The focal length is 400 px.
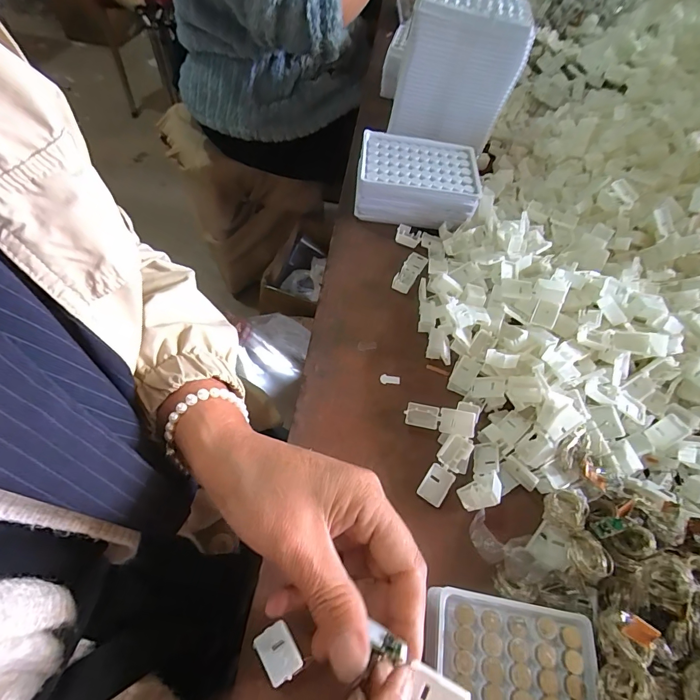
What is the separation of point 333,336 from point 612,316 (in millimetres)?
244

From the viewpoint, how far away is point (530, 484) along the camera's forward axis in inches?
12.01

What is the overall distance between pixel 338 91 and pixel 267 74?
0.448 feet

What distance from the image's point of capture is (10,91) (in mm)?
171

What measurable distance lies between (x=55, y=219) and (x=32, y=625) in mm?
185

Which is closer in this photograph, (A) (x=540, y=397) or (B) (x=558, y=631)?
(B) (x=558, y=631)

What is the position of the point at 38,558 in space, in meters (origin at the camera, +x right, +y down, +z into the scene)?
(-0.151, 0.101, 0.195)

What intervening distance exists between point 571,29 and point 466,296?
2.098 feet

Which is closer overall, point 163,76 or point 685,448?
point 685,448

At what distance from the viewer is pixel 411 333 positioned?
38.4cm

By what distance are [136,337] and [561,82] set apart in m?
0.66

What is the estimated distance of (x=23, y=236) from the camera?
182 millimetres

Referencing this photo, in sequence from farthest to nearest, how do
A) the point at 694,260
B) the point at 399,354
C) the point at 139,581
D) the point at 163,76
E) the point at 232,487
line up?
the point at 163,76 → the point at 694,260 → the point at 399,354 → the point at 139,581 → the point at 232,487

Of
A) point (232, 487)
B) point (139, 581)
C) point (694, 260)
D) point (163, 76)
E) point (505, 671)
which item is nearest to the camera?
point (232, 487)

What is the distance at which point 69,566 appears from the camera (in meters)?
0.21

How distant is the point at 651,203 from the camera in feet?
1.39

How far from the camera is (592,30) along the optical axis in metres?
0.68

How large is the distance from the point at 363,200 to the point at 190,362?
0.27 metres

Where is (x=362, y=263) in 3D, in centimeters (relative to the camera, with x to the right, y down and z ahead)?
(1.4, -9.3, 42.8)

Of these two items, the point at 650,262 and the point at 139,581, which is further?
the point at 650,262

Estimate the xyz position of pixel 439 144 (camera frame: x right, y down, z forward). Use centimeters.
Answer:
(10.3, -23.7, 46.4)

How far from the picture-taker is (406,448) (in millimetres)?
319

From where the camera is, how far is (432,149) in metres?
0.46
